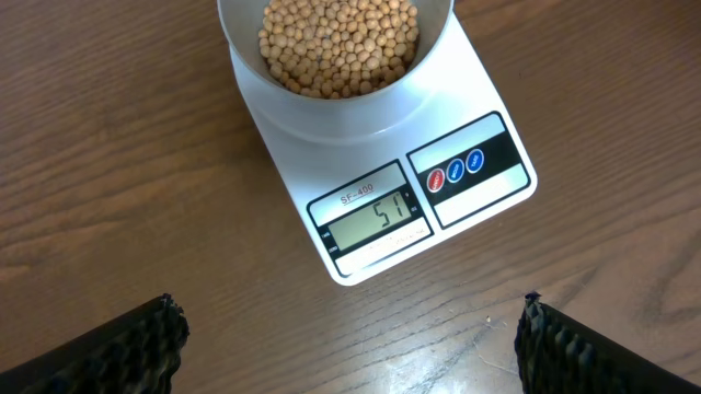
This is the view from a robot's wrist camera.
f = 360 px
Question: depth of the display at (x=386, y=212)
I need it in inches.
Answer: Maybe 9.2 inches.

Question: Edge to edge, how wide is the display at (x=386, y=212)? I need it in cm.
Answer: Looks like 1.9 centimeters.

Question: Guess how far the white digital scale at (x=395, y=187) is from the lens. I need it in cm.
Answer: Looks like 23.1 centimeters.

